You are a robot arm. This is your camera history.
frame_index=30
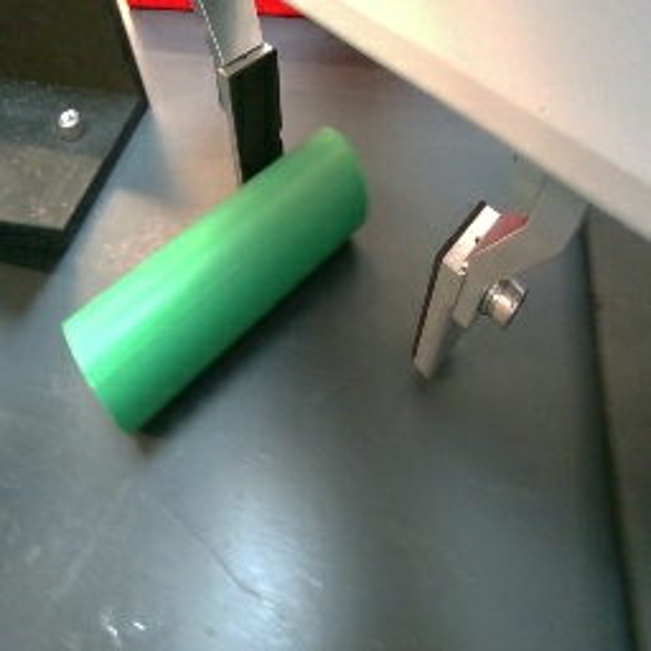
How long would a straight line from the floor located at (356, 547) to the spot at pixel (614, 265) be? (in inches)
4.4 in
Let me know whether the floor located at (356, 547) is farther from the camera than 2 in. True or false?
True
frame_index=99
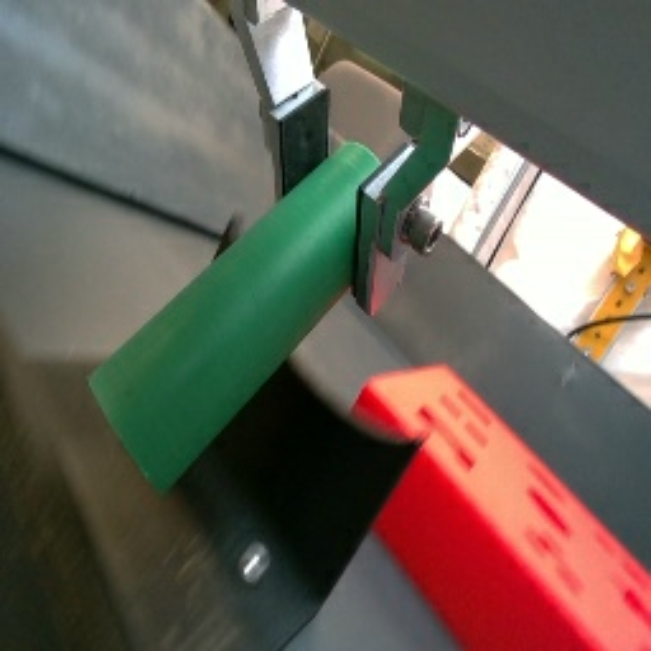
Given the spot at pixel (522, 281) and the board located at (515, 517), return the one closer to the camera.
The board located at (515, 517)
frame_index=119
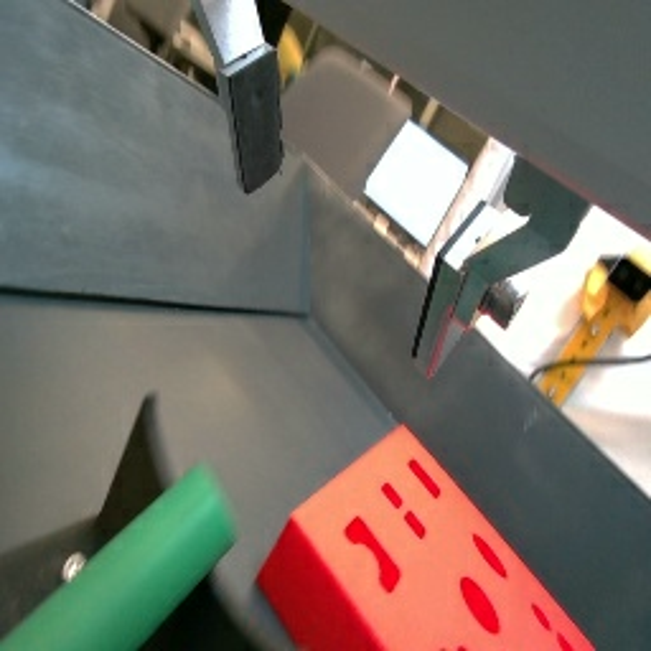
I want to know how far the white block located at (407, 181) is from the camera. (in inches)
104.4 in
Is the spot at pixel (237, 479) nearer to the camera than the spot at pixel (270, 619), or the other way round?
The spot at pixel (270, 619)
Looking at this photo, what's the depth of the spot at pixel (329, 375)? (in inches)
21.4 in
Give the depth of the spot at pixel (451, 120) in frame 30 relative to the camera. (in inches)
7.6 in
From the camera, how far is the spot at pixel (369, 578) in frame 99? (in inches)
7.9 in
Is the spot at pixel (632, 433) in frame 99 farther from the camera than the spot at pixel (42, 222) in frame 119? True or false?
True
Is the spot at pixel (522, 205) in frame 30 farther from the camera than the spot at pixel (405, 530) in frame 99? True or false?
False
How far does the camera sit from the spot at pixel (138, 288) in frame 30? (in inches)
4.6 in
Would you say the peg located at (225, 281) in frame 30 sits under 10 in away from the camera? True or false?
True
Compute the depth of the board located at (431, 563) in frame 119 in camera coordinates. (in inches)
11.7 in
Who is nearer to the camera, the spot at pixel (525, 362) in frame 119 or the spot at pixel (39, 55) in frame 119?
The spot at pixel (39, 55) in frame 119
